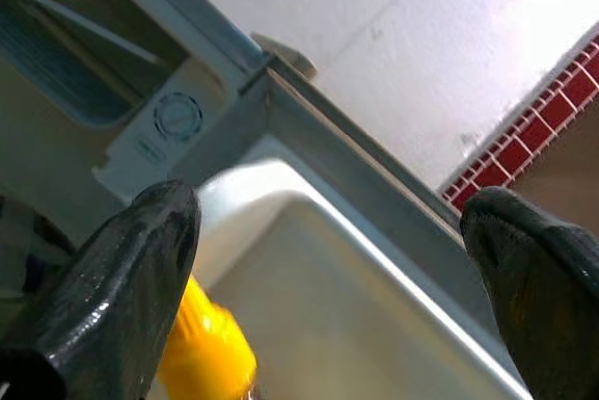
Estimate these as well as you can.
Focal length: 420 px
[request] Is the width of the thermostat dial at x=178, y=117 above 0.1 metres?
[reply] No
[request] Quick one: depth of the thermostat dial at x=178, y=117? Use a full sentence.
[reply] Measured from the camera, the thermostat dial at x=178, y=117 is 0.356 metres away.
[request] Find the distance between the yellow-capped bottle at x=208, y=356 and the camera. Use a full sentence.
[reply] The estimated depth of the yellow-capped bottle at x=208, y=356 from the camera is 0.122 metres.
